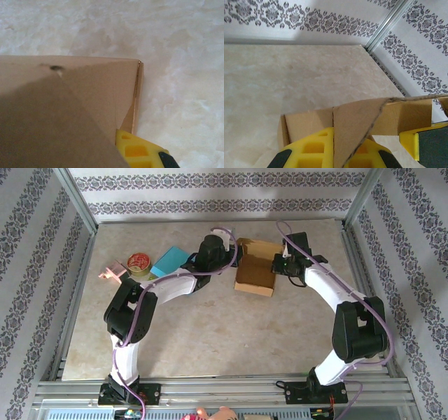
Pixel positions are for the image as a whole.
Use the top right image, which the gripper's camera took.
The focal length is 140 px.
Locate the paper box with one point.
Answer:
(356,119)

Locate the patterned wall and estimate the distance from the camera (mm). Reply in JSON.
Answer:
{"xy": [312, 17], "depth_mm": 397}

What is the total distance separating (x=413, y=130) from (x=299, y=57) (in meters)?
0.32

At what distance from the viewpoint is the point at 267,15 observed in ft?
1.08

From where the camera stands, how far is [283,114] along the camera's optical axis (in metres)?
0.27

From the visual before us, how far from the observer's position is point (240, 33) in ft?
1.07

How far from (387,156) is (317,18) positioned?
16.65 inches

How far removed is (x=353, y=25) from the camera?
0.51 m

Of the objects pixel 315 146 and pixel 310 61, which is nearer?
pixel 315 146

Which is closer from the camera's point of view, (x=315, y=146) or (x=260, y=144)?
(x=315, y=146)

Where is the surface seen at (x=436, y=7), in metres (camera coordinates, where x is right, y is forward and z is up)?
(0.348, 0.465, 0.263)

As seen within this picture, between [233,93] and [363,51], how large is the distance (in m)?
0.49

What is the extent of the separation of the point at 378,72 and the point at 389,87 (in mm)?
73

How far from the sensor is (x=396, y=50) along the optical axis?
0.59 m

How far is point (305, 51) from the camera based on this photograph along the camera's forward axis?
0.41 metres

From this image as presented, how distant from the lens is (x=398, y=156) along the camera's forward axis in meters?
0.33

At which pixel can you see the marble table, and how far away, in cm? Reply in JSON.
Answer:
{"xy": [294, 77], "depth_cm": 33.3}

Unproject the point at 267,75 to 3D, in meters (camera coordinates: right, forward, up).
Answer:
(-0.145, 0.303, 0.022)

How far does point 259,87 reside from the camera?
278 mm

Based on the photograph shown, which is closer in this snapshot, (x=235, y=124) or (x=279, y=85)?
(x=235, y=124)
